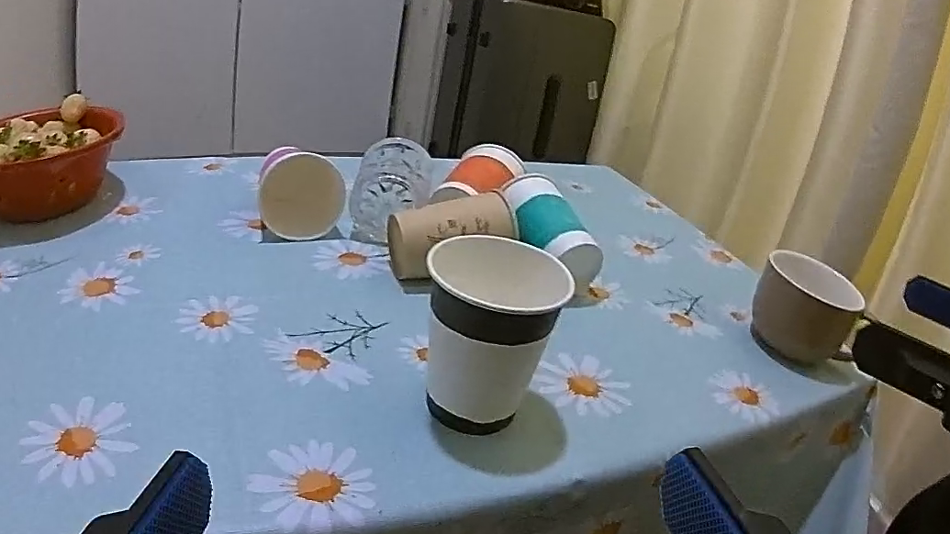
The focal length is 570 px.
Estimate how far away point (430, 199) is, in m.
0.497
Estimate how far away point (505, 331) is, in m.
0.263
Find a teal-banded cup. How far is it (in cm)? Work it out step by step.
Position in the image: (546, 221)
Edges: (514, 180), (589, 283)
Size in the image = √((589 - 514)² + (283 - 180)²) = 127 px
Real size ≈ 10.7 cm
Distance = focal length · real size / size in the image = 570 · 10.7 / 127 = 48.0 cm
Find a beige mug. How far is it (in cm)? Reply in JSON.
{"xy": [806, 304], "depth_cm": 38.4}
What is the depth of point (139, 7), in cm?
131.3
